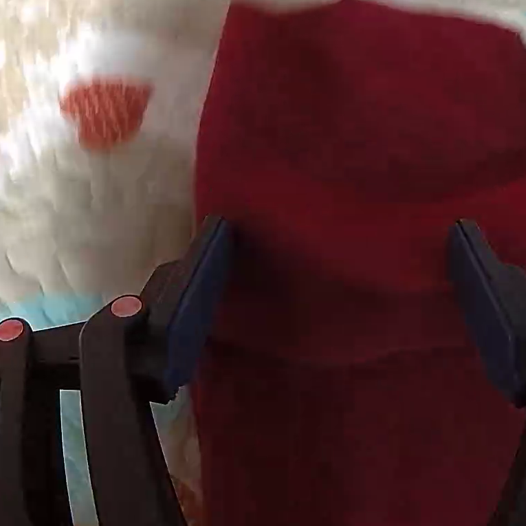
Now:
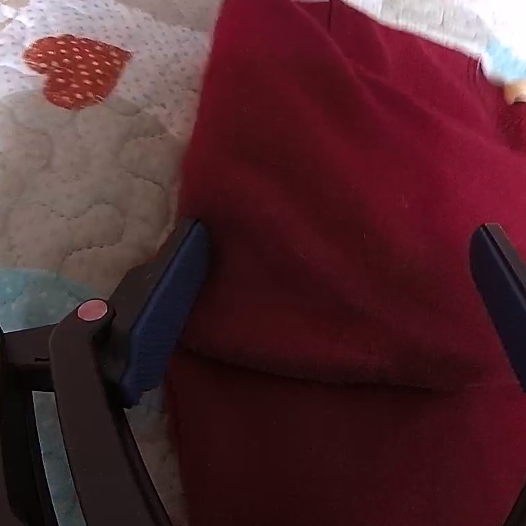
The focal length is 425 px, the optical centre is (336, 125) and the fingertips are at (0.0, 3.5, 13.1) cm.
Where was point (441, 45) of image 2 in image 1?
[474, 21]
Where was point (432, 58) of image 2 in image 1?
[459, 41]
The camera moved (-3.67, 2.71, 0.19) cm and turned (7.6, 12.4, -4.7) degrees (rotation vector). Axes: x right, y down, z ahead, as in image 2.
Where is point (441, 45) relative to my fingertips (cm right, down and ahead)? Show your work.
In image 1: (474, 21)
Lens distortion: small
Without the rotation = (474, 21) rotated by (-7.6, -12.4, 4.7) degrees = (381, 90)
Disparity in x = 381 − 441 = -60 px
Pixels from centre = 381 − 336 = 45 px
Depth = (focal length × move right − pixels from centre × move ahead) ÷ disparity = (425 × (-3.67) − 45 × 0.19) ÷ (-60) = (-1559.75 − 8.55) ÷ (-60) = -1568.3 ÷ (-60) = 26.1 cm
Right of the camera ≈ 6.7 cm
Down from the camera ≈ -5.2 cm
Offset = (right, down, depth) − fingertips = (6.7, -5.2, 26.1) − (0.0, 3.5, 13.1) = (6.7, -8.7, 13.0) cm
Is that point where the fingertips would close? no
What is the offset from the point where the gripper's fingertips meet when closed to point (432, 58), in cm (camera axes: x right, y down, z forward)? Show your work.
In image 1: (459, 41)
Lens distortion: small
Without the rotation = (459, 41) rotated by (-7.6, -12.4, 4.7) degrees = (366, 107)
Disparity in x = 366 − 432 = -66 px
Pixels from centre = 366 − 336 = 30 px
Depth = (focal length × move right − pixels from centre × move ahead) ÷ disparity = (425 × (-3.67) − 30 × 0.19) ÷ (-66) = (-1559.75 − 5.7) ÷ (-66) = -1565.45 ÷ (-66) = 23.7 cm
Right of the camera ≈ 5.5 cm
Down from the camera ≈ -3.9 cm
Offset = (right, down, depth) − fingertips = (5.5, -3.9, 23.7) − (0.0, 3.5, 13.1) = (5.5, -7.4, 10.6) cm
Is that point where the fingertips would close? no
